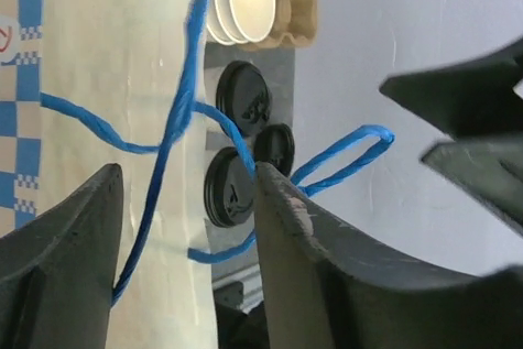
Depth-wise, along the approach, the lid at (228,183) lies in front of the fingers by 18.7 cm.
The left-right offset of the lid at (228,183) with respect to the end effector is 4.2 cm to the right.
